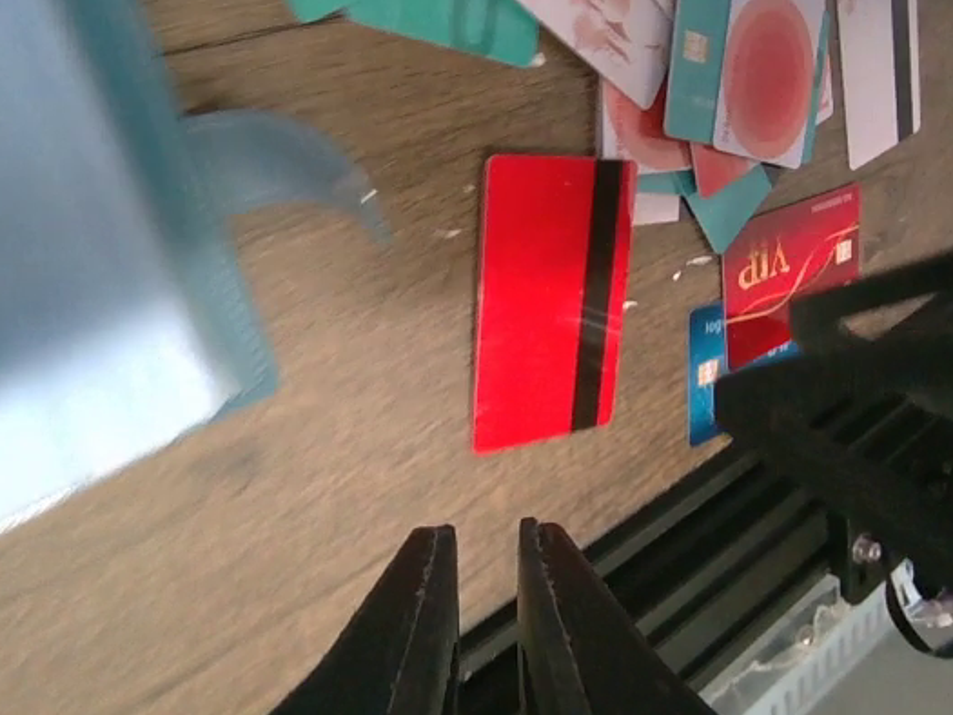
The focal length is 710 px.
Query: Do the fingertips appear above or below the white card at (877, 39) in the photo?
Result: In the photo, the fingertips are below the white card at (877, 39).
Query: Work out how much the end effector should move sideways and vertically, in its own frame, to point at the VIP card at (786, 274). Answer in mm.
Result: To center the VIP card at (786, 274) on the tool axis, the gripper moves 115 millimetres to the right and 32 millimetres down.
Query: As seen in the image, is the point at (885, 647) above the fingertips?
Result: No.
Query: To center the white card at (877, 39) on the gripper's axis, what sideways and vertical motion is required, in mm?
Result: Move 154 millimetres to the right and 51 millimetres up.
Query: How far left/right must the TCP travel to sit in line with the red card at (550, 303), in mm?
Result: 19 millimetres to the right, roughly.
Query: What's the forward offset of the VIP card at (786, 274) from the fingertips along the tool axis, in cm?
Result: 18.1 centimetres in the pointing direction.
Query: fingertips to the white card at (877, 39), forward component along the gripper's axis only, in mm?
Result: Around 224 millimetres forward.
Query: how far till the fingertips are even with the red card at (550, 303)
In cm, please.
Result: I'd say 11.9 centimetres.
